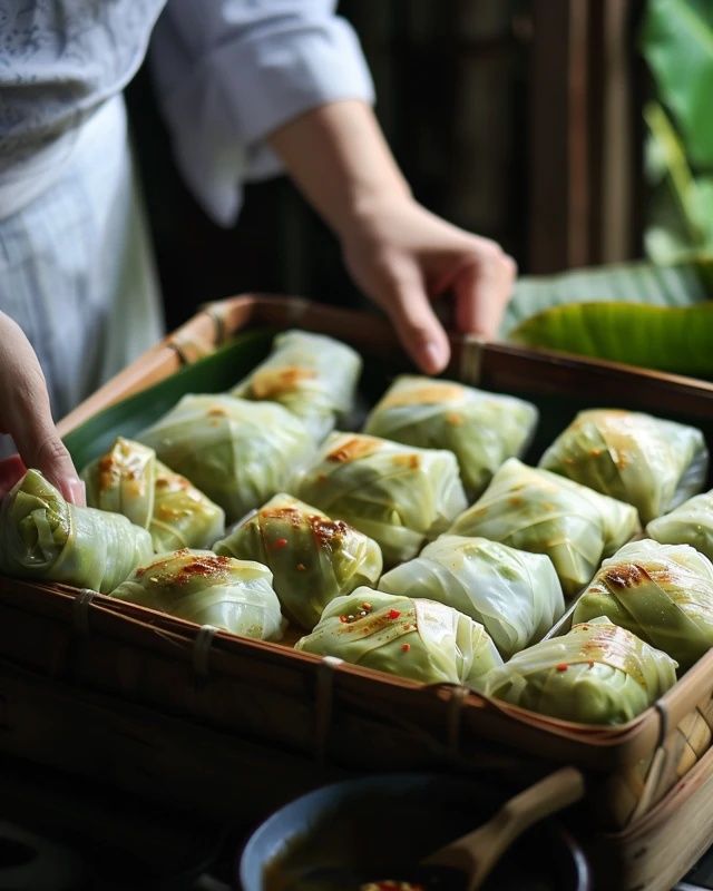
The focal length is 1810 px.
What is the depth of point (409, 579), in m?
0.947
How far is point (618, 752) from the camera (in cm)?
80.8
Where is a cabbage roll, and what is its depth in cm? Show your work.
Location: (404, 638)
Edge pixels: (320, 623), (500, 658)
Size in pixels = √((500 − 320)² + (658 − 623)²) = 183 px
True size ≈ 9.0 cm
Depth = focal length × true size ÷ size in pixels = 1810 × 9.0 ÷ 183 = 89.0 cm
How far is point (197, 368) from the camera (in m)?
1.155
